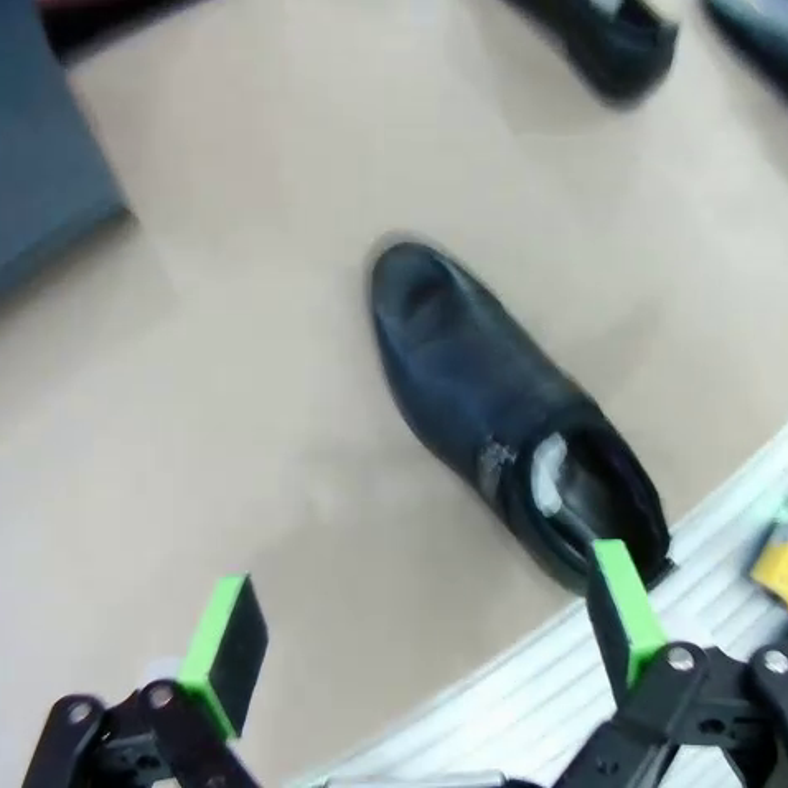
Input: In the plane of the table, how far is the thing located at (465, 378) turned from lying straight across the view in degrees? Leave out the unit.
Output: 54
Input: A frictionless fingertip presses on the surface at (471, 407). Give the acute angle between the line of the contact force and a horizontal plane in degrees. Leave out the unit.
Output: 45
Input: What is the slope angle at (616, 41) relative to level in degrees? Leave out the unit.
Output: 71
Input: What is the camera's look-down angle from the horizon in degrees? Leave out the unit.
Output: 79
